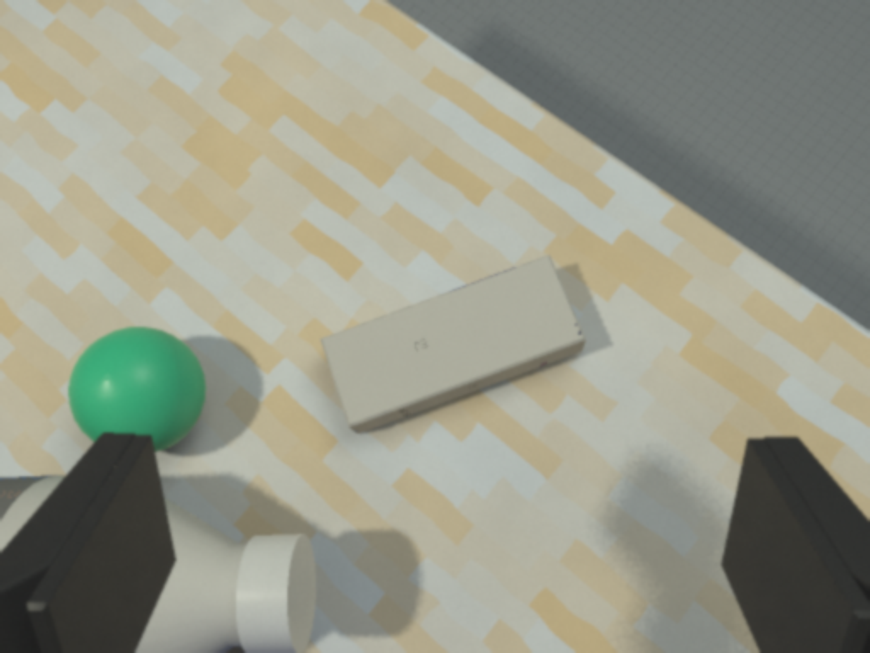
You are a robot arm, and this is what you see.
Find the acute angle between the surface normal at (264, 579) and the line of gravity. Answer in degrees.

16 degrees

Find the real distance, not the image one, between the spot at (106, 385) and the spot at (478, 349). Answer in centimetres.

10.9 cm

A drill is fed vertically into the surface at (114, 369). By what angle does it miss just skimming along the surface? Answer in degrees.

82 degrees

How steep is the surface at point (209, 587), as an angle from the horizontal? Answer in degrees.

32 degrees

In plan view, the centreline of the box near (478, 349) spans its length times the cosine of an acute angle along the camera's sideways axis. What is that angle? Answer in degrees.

20 degrees

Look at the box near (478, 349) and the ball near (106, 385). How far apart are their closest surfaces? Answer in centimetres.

3.8 cm

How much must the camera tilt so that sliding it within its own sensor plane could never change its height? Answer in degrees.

17 degrees

